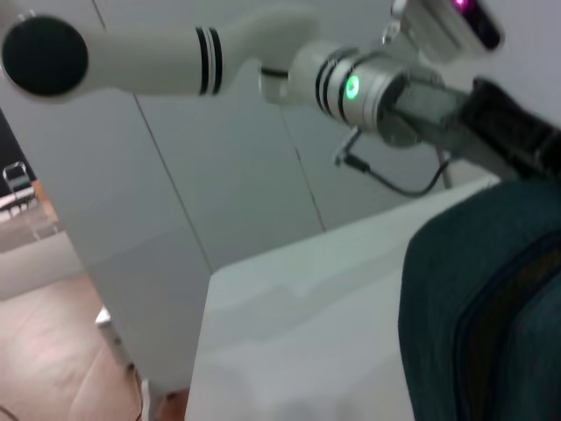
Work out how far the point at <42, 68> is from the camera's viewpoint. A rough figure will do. The point at <42, 68> sits about 14 in away.
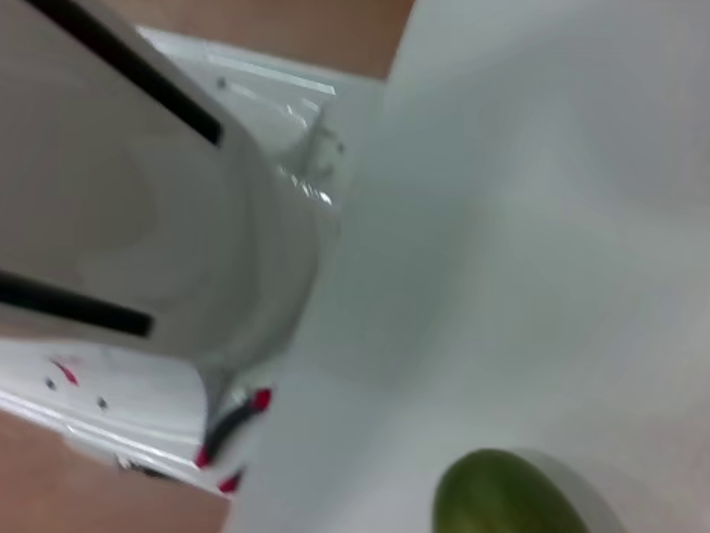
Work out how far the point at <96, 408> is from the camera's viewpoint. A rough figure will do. The point at <96, 408> sits about 33 in away.
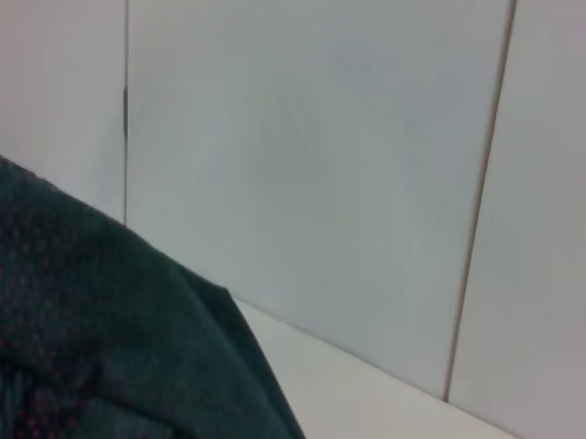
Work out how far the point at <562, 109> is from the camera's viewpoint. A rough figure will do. The point at <562, 109> sits about 14 in away.
